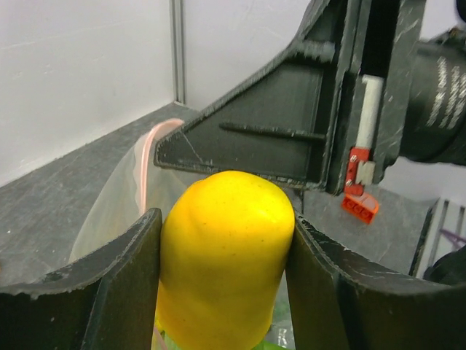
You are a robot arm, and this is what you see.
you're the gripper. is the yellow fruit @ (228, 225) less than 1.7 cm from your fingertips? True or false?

False.

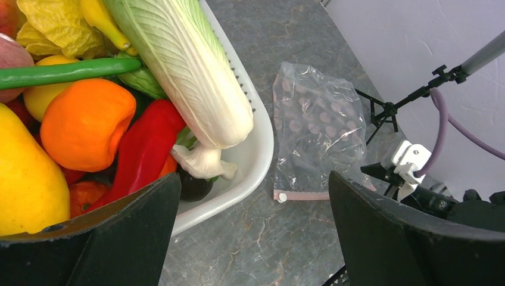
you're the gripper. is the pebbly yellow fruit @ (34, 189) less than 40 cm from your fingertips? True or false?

True.

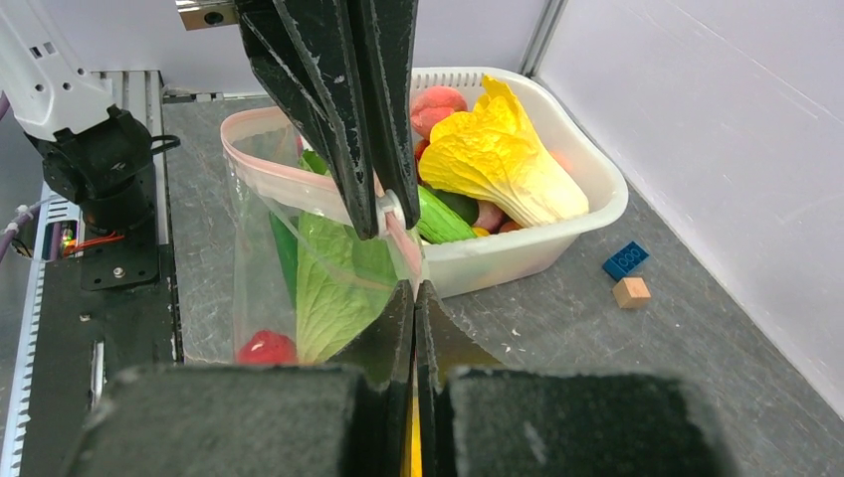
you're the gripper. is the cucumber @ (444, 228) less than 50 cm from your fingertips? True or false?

True.

